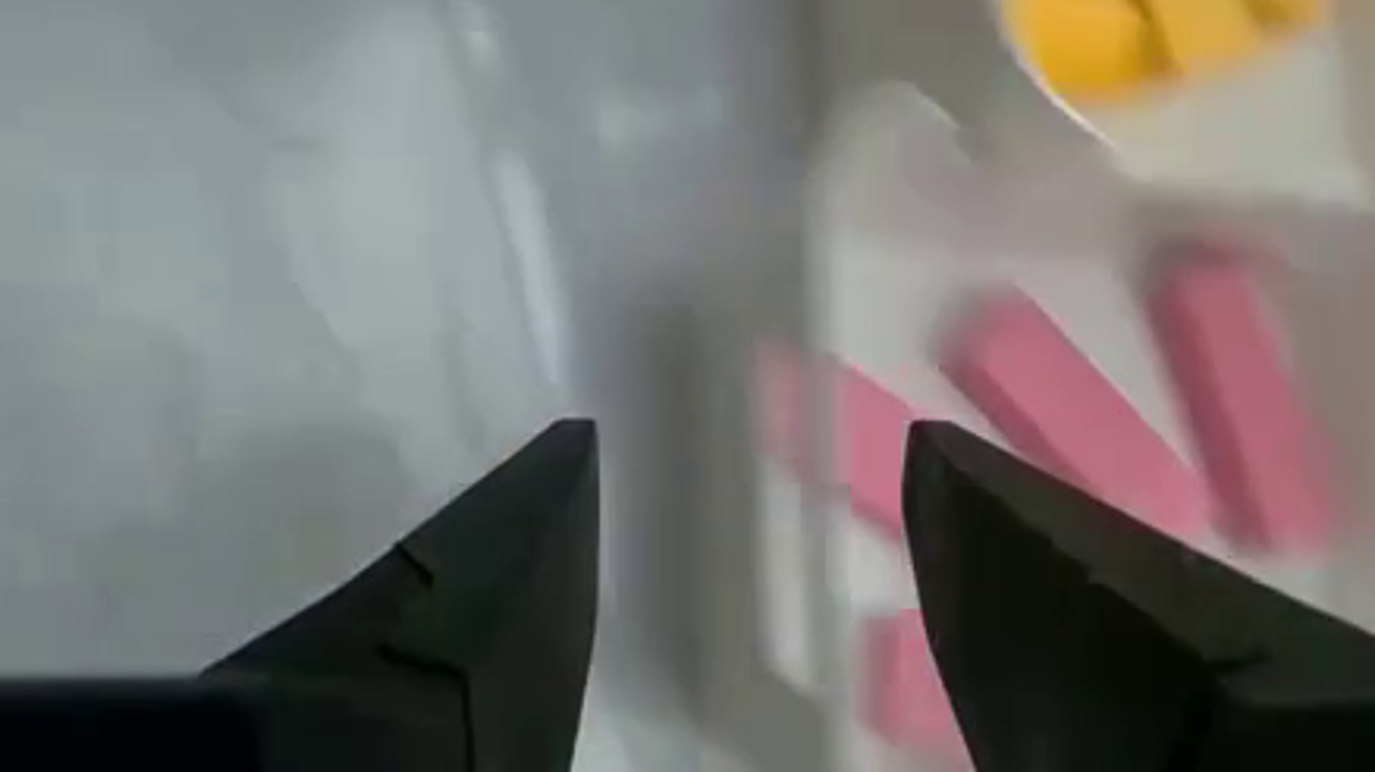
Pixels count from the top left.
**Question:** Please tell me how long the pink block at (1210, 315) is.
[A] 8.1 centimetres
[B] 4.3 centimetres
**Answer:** A

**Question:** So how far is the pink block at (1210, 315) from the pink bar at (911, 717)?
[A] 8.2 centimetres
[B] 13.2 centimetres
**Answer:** B

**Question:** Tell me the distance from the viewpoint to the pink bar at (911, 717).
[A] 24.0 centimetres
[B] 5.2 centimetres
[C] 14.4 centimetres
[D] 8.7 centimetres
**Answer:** A

